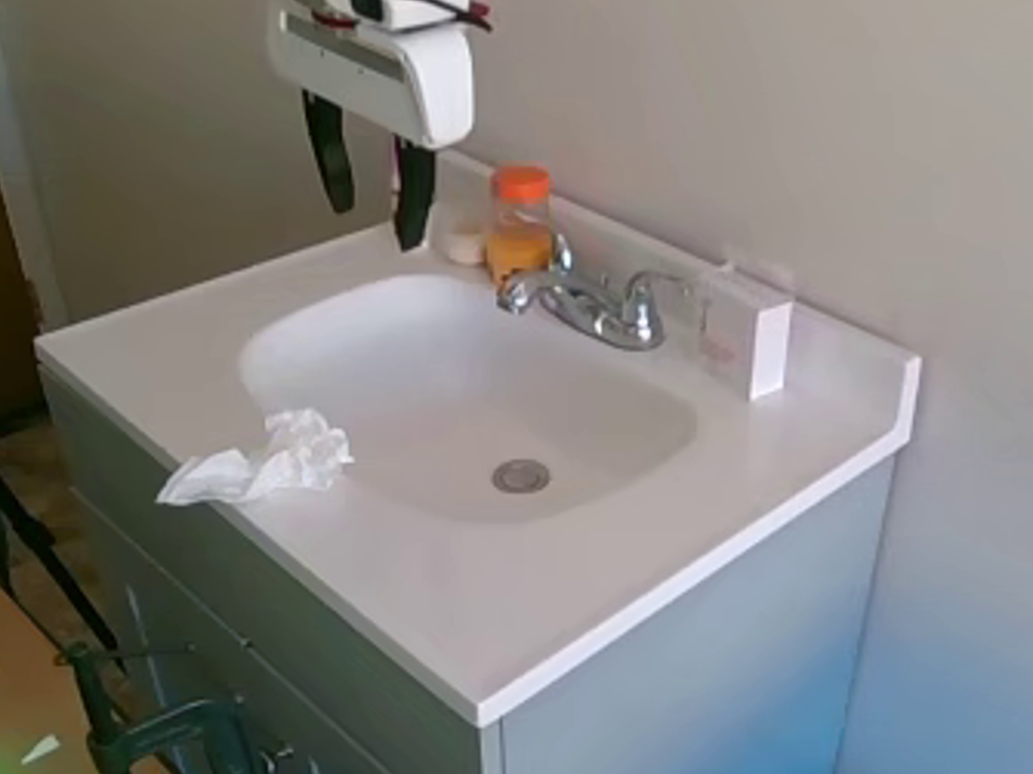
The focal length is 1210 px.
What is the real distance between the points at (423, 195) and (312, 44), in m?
0.129
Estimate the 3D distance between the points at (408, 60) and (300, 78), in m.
0.150
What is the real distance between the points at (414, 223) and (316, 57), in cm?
13.4
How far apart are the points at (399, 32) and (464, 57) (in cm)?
4.6
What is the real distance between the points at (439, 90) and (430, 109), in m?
0.014
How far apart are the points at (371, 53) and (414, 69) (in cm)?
5.9
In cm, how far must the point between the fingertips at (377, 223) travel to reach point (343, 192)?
4.3
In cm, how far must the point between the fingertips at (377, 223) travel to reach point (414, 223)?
5.3
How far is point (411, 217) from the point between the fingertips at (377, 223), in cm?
5.6
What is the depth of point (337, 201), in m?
0.947
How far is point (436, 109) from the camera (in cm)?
80.2
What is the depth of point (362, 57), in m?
0.832
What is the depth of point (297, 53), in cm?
88.1
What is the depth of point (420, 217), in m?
0.897
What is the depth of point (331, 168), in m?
0.929
